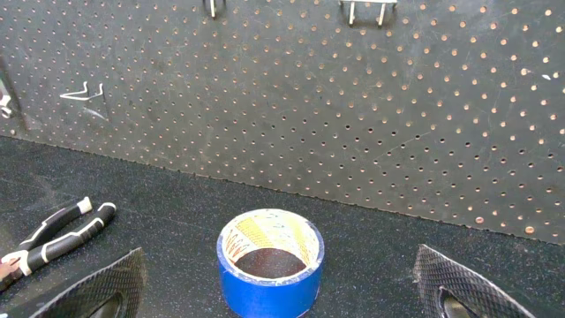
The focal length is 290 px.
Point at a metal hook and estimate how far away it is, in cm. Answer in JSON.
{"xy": [69, 95], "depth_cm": 43.2}
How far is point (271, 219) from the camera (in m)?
0.29
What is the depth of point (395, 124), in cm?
32.1
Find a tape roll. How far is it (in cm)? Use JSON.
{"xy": [271, 229], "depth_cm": 29.8}
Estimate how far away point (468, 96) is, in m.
0.29
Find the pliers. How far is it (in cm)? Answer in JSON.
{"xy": [38, 251], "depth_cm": 28.1}
